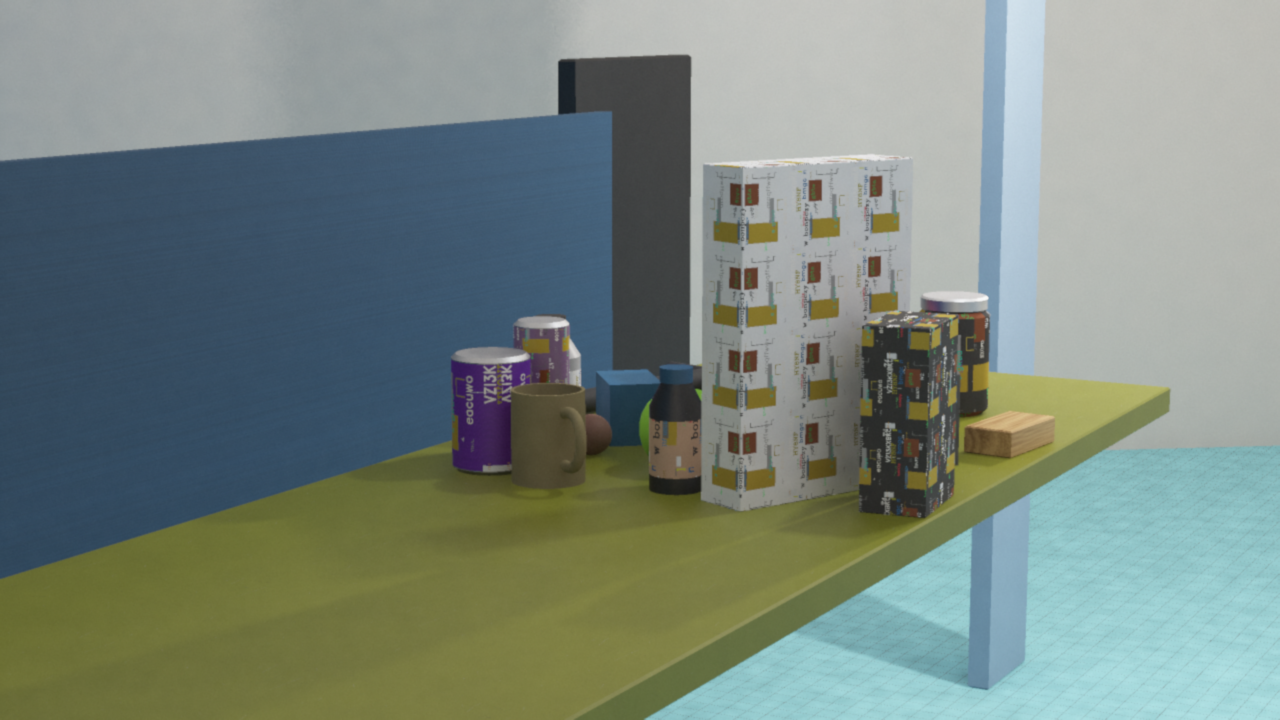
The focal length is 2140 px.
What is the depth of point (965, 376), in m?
2.252
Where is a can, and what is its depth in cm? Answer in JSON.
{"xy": [485, 407], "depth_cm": 196.8}
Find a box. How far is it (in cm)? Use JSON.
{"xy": [794, 318], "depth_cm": 184.8}
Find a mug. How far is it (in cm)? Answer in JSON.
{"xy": [548, 435], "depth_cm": 192.1}
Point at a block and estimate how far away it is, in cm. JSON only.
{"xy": [624, 402], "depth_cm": 210.9}
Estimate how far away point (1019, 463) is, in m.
2.037
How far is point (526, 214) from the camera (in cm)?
260.6
